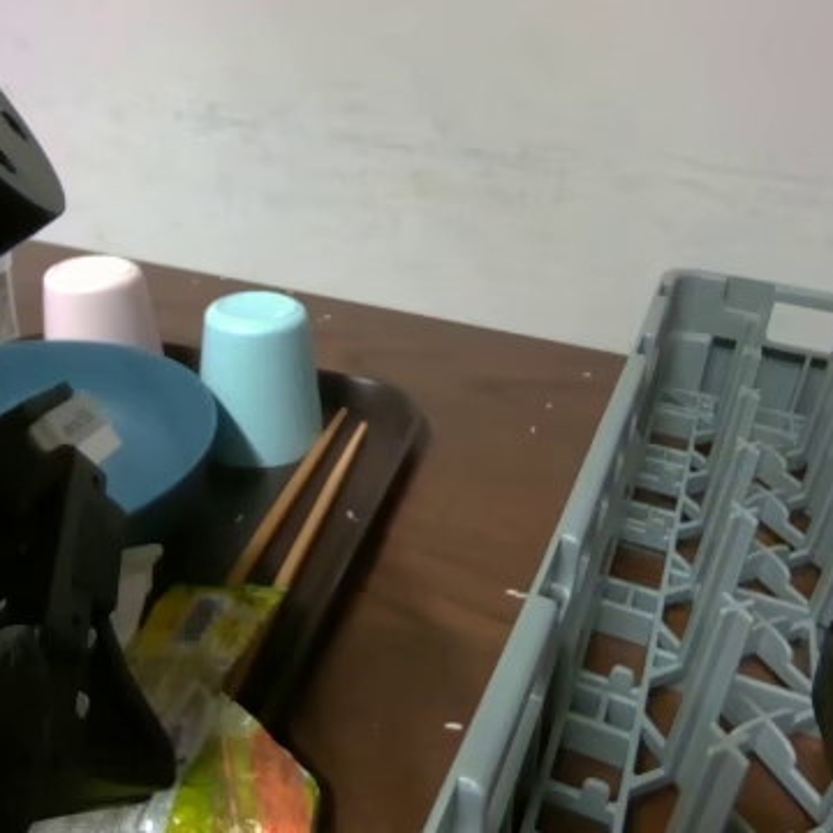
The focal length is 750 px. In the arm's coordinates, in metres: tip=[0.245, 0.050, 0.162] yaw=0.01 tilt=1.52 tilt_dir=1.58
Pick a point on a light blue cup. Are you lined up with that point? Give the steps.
Light blue cup: at (260, 373)
Spot straight below the gripper: below the picture
Error right in the picture ~ -0.094 m
Error up in the picture ~ 0.303 m
Picture right, in the arm's axes = (cos(yaw), sin(yaw)) = (cos(0.01), sin(0.01)) = (1.000, 0.010)
Picture up, in the arm's axes = (-sin(yaw), cos(yaw)) = (-0.010, 1.000)
Move = error right * picture right + error up * picture up = -0.094 * (1.000, 0.010) + 0.303 * (-0.010, 1.000) = (-0.097, 0.302) m
Goal = tip + move = (0.245, 0.050) + (-0.097, 0.302) = (0.148, 0.352) m
Length of the move = sqrt((-0.097)**2 + 0.302**2) = 0.317 m
Lined up (within 0.02 m)? 0.317 >= 0.02, so no
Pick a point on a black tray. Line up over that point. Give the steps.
Black tray: at (239, 489)
Spot straight below the gripper: below the picture
Error right in the picture ~ -0.103 m
Error up in the picture ~ 0.278 m
Picture right, in the arm's axes = (cos(yaw), sin(yaw)) = (cos(0.01), sin(0.01)) = (1.000, 0.010)
Picture up, in the arm's axes = (-sin(yaw), cos(yaw)) = (-0.010, 1.000)
Move = error right * picture right + error up * picture up = -0.103 * (1.000, 0.010) + 0.278 * (-0.010, 1.000) = (-0.106, 0.277) m
Goal = tip + move = (0.245, 0.050) + (-0.106, 0.277) = (0.139, 0.327) m
Length of the move = sqrt((-0.106)**2 + 0.277**2) = 0.297 m
Lined up before the move (within 0.02 m)? 0.297 >= 0.02, so no
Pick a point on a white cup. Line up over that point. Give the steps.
White cup: at (96, 288)
Spot straight below the gripper: below the picture
Error right in the picture ~ -0.199 m
Error up in the picture ~ 0.355 m
Picture right, in the arm's axes = (cos(yaw), sin(yaw)) = (cos(0.01), sin(0.01)) = (1.000, 0.010)
Picture up, in the arm's axes = (-sin(yaw), cos(yaw)) = (-0.010, 1.000)
Move = error right * picture right + error up * picture up = -0.199 * (1.000, 0.010) + 0.355 * (-0.010, 1.000) = (-0.203, 0.353) m
Goal = tip + move = (0.245, 0.050) + (-0.203, 0.353) = (0.042, 0.403) m
Length of the move = sqrt((-0.203)**2 + 0.353**2) = 0.407 m
Lined up before the move (within 0.02 m)? 0.407 >= 0.02, so no
